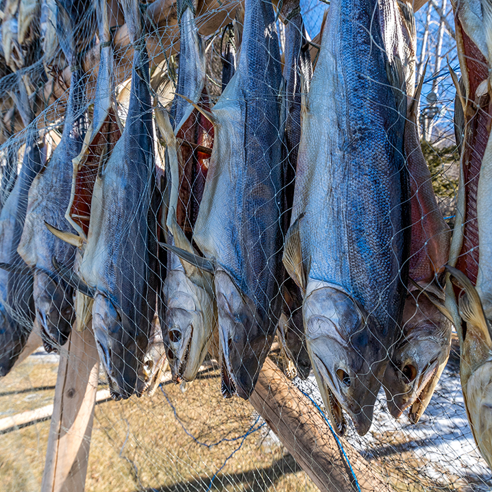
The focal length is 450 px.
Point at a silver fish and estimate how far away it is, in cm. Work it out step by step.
Position in the image: (417, 307)
Edges: (415, 421), (420, 85)
Apparent size = sqrt((420 - 415)^2 + (421 - 85)^2) = 336 px
Real size ≈ 39.4 cm
Distance = focal length * real size / apparent size = 450 * 39.4 / 336 = 52.8 cm
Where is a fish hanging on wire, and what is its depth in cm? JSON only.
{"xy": [293, 133], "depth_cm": 65.3}
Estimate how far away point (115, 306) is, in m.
0.713
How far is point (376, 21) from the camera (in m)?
0.553
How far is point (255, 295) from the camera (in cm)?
59.0
